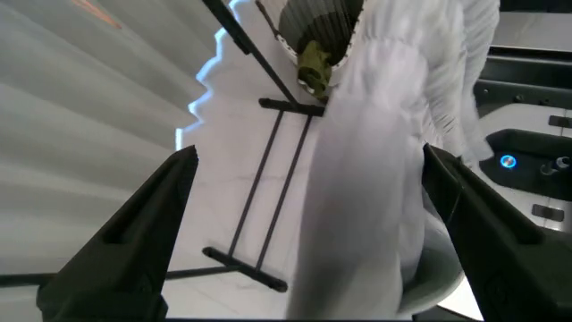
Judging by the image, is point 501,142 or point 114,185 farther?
point 114,185

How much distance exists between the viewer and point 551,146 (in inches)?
12.95

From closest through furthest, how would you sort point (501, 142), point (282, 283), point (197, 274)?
point (501, 142), point (197, 274), point (282, 283)

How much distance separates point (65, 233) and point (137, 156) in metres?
0.408

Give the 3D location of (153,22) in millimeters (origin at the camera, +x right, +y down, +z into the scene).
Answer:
(-556, -591, 1224)

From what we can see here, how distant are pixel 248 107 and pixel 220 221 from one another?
1.807 feet

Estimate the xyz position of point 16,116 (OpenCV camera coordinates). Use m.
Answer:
(-0.840, -0.143, 0.903)

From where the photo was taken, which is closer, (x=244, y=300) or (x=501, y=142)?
(x=501, y=142)

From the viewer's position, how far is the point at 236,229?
1.253 m

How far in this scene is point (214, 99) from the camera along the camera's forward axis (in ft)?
4.931

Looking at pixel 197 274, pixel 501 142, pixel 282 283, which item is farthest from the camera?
pixel 282 283

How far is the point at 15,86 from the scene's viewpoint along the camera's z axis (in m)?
0.882

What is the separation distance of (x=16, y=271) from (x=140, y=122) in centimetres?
69.2

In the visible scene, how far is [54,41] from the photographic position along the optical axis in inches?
36.85

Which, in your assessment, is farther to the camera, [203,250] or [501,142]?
[203,250]

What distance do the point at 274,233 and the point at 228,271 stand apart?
0.762ft

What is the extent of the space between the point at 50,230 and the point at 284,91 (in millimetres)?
1017

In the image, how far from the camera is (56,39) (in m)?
0.941

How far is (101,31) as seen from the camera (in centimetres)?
105.2

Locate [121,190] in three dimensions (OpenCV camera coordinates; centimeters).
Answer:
(-71.6, 12.7, 127.1)

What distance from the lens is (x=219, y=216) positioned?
51.32 inches

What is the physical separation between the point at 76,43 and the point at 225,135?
0.668 m

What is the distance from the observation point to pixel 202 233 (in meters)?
1.311
